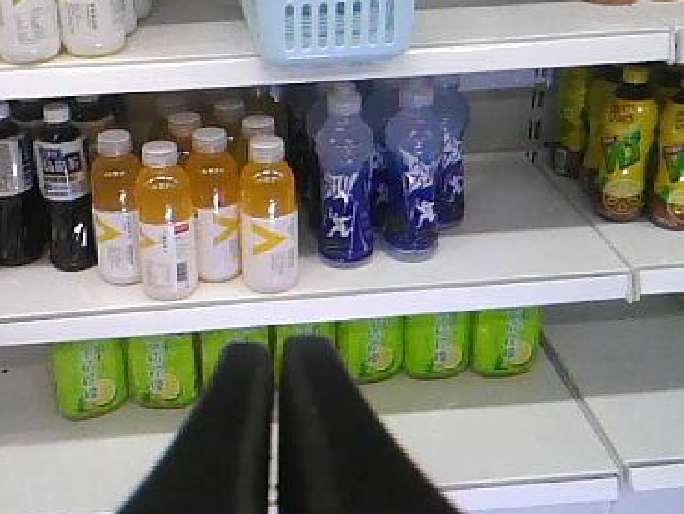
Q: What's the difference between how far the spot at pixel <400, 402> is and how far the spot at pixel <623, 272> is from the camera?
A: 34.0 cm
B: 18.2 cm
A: B
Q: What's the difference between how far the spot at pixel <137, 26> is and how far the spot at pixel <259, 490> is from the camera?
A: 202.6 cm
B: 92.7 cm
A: B
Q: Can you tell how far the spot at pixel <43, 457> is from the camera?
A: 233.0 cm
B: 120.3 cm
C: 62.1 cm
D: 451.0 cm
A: B
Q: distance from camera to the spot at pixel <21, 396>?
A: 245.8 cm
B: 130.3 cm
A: B
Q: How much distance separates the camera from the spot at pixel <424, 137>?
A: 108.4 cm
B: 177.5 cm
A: A
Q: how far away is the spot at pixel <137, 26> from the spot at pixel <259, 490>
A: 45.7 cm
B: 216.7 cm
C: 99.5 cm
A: C
